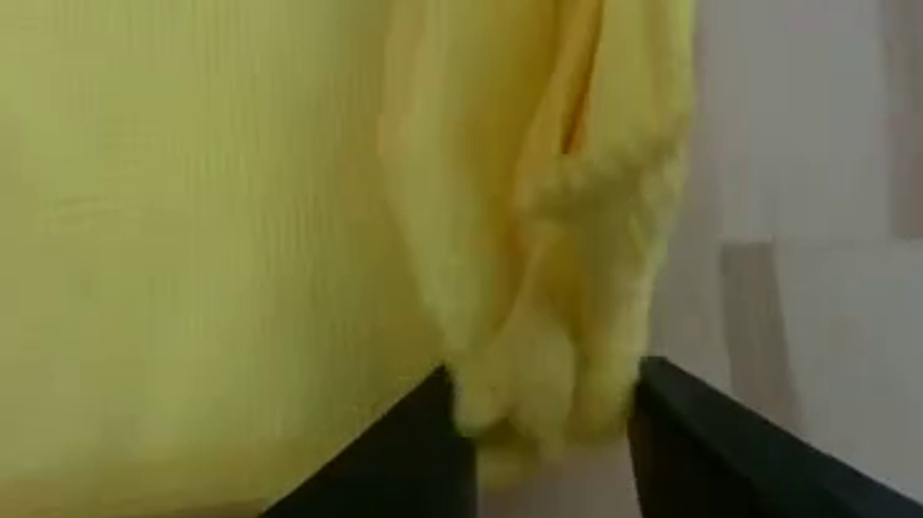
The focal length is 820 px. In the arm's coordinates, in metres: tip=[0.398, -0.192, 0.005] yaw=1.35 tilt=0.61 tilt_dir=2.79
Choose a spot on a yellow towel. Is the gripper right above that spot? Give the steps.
Yellow towel: at (175, 79)
Going straight down, the gripper lands at: (548, 396)
Offset right in the picture ≈ -0.054 m
Offset up in the picture ≈ 0.048 m
Picture right, in the arm's axes = (cos(yaw), sin(yaw)) = (cos(1.35), sin(1.35)) = (0.219, 0.976)
Picture up, in the arm's axes = (-sin(yaw), cos(yaw)) = (-0.976, 0.219)
Move = offset right * picture right + offset up * picture up = -0.054 * (0.219, 0.976) + 0.048 * (-0.976, 0.219) = (-0.059, -0.042) m
Goal = tip + move = (0.398, -0.192) + (-0.059, -0.042) = (0.339, -0.234) m
Distance to move = sqrt((-0.059)^2 + (-0.042)^2) = 0.072 m
Lined up (within 0.02 m)? 0.072 >= 0.02, so no
